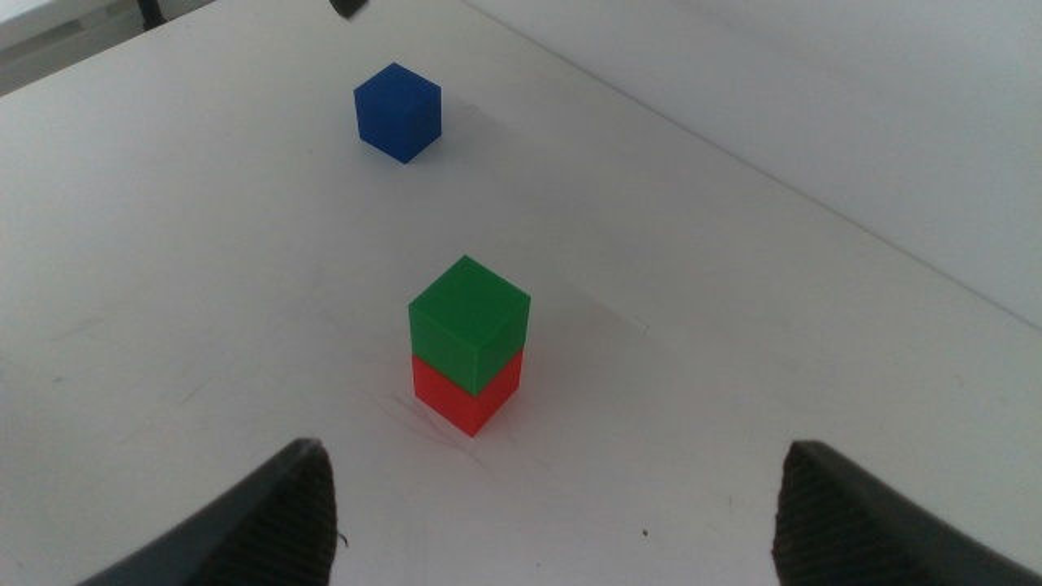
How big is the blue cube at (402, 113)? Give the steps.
True size ≈ 7.7 cm
Endpoints: (357, 88), (438, 134)
Apparent size = √((438 - 357)² + (134 - 88)²) = 93 px
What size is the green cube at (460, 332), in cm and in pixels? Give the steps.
True size ≈ 6.6 cm
Endpoints: (435, 369), (500, 277)
Apparent size = √((500 - 435)² + (369 - 277)²) = 113 px
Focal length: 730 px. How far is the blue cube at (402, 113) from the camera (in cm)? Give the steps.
Distance = focal length × true size / apparent size = 730 × 7.7 / 93 = 60.4 cm
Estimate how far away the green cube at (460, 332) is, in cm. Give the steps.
Distance = focal length × true size / apparent size = 730 × 6.6 / 113 = 42.6 cm
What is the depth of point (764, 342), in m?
0.541
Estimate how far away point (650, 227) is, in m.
0.604
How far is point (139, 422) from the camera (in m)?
0.457
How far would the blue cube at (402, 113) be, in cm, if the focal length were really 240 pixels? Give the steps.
Distance = focal length × true size / apparent size = 240 × 7.7 / 93 = 19.9 cm
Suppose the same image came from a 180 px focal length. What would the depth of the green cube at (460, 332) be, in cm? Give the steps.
Distance = focal length × true size / apparent size = 180 × 6.6 / 113 = 10.5 cm
